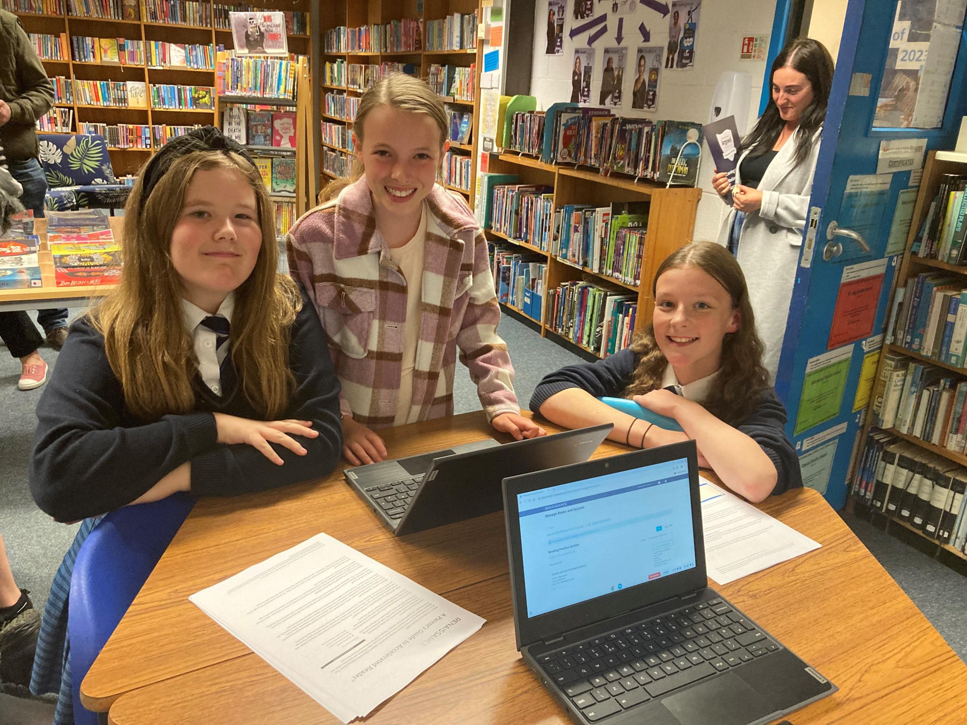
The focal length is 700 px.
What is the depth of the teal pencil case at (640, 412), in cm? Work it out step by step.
Endpoints: (604, 396), (683, 430)
Physical span ≈ 17.8 cm
Span in the image = sqrt((683 - 604)^2 + (430 - 396)^2) = 86 px
Distance = focal length * physical span / span in the image = 700 * 17.8 / 86 = 144.9 cm
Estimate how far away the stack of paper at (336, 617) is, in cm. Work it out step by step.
Endpoints: (190, 596), (484, 622)
Physical span ≈ 37.0 cm
Span in the image = sqrt((484 - 190)^2 + (622 - 596)^2) = 295 px
Distance = focal length * physical span / span in the image = 700 * 37.0 / 295 = 87.8 cm
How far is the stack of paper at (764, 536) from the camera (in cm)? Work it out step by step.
Endpoints: (699, 477), (820, 546)
Physical span ≈ 22.7 cm
Span in the image = sqrt((820 - 699)^2 + (546 - 477)^2) = 139 px
Distance = focal length * physical span / span in the image = 700 * 22.7 / 139 = 114.3 cm
